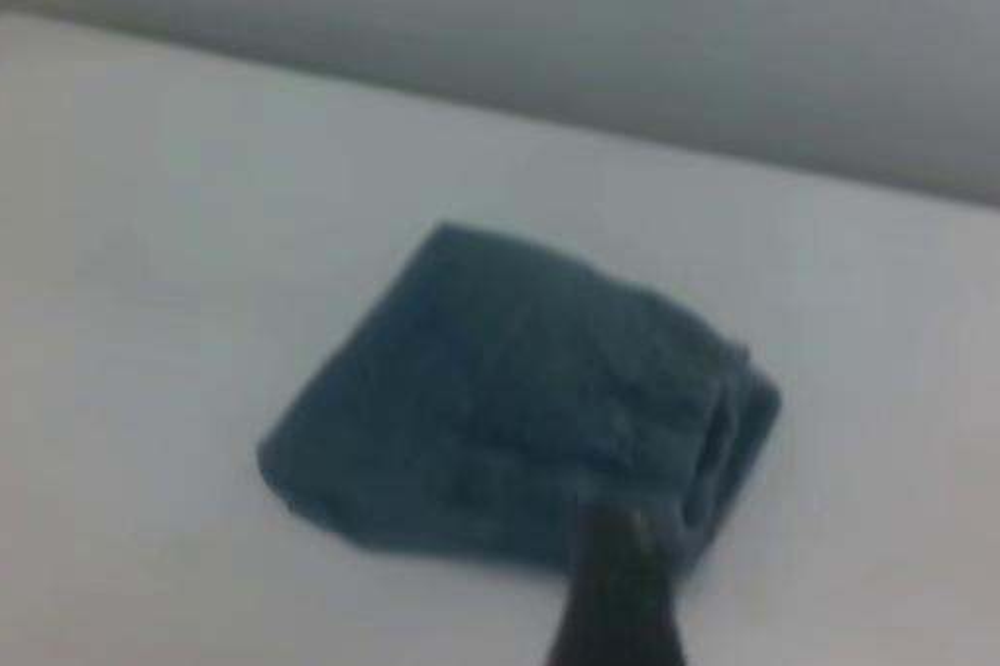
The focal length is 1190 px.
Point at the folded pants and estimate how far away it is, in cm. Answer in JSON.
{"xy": [511, 407], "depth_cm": 68.2}
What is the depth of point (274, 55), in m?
1.110
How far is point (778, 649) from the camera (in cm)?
63.4
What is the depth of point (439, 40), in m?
1.024
